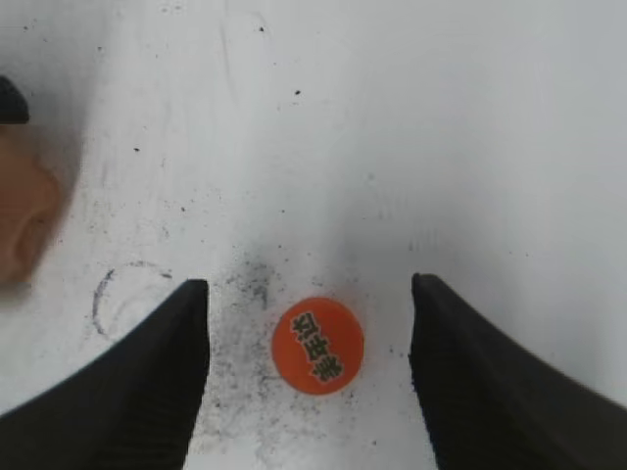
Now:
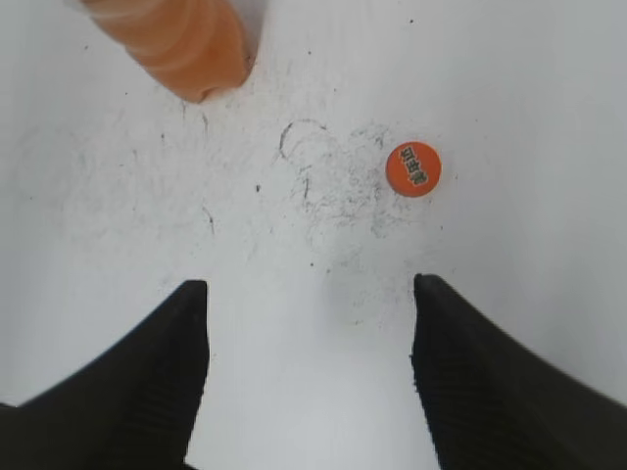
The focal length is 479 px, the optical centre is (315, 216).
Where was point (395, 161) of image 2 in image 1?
[286, 337]
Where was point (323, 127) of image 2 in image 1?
[166, 275]
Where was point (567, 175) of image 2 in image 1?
[569, 338]
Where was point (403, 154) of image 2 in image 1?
[298, 325]
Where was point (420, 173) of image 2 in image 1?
[330, 360]
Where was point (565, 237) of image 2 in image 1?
hidden
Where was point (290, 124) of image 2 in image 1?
[110, 273]
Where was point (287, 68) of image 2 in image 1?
[102, 176]
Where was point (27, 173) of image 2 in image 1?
out of view
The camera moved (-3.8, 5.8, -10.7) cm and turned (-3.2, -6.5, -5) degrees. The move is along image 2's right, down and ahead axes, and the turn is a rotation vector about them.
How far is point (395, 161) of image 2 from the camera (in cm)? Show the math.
In image 1: (286, 337)
Lens distortion: small
With the camera's turn undone = (286, 337) rotated by (3.2, 6.5, 5) degrees = (331, 308)
Parallax in y = 308 - 161 = 147 px
Pixels from centre = 308 - 216 = 92 px
Depth = (focal length * move down - pixels from centre * move ahead) / parallax = (479 * 5.8 - 92 * (-10.7)) / 147 = (2778.2 - (-984.4)) / 147 = 3762.6 / 147 = 25.6 cm
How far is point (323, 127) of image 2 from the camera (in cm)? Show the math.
In image 1: (166, 275)
Lens distortion: small
With the camera's turn undone = (166, 275) rotated by (3.2, 6.5, 5) degrees = (221, 236)
Parallax in y = 236 - 127 = 109 px
Pixels from centre = 236 - 216 = 20 px
Depth = (focal length * move down - pixels from centre * move ahead) / parallax = (479 * 5.8 - 20 * (-10.7)) / 109 = (2778.2 - (-214)) / 109 = 2992.2 / 109 = 27.5 cm
